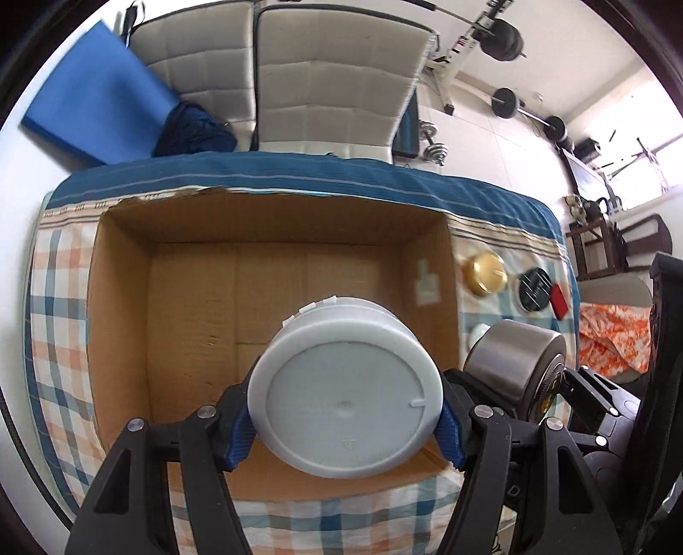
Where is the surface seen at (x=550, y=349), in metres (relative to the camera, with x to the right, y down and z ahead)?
(0.109, 0.031, 0.104)

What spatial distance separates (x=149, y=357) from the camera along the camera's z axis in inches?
9.50

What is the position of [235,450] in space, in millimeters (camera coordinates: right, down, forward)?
(-34, 51, 67)

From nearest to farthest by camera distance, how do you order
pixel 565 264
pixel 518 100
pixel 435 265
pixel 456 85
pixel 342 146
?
1. pixel 435 265
2. pixel 565 264
3. pixel 342 146
4. pixel 518 100
5. pixel 456 85

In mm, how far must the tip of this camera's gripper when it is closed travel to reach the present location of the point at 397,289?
203

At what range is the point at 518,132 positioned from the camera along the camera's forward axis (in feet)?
5.140

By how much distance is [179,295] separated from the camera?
0.859ft

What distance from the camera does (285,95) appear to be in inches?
19.74

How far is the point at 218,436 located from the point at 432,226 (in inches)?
9.83

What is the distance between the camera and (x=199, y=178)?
28.3 centimetres

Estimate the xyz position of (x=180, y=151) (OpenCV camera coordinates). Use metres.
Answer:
(-0.428, -0.366, 0.520)

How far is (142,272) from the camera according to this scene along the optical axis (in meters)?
0.241

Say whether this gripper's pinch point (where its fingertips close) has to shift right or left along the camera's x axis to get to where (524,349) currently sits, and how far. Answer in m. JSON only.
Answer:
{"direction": "right", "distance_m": 0.094}

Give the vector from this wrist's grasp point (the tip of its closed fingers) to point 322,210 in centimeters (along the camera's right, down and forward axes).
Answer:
(-1.8, -10.6, 9.4)

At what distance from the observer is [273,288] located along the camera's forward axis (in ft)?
0.946

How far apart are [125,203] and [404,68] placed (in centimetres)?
61.7

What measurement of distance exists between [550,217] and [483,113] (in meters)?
1.787

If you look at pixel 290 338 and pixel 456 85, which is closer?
pixel 290 338

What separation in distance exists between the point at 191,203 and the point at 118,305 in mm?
133

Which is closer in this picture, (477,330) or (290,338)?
(290,338)

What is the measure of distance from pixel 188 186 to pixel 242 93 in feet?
1.621

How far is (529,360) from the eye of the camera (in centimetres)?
10.4

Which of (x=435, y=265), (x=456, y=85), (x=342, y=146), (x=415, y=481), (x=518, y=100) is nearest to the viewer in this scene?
(x=415, y=481)

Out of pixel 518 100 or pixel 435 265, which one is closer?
pixel 435 265

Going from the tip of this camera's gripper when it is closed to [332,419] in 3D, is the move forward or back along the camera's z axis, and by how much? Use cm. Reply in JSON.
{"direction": "back", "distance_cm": 4.8}

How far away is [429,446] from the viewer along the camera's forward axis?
226mm
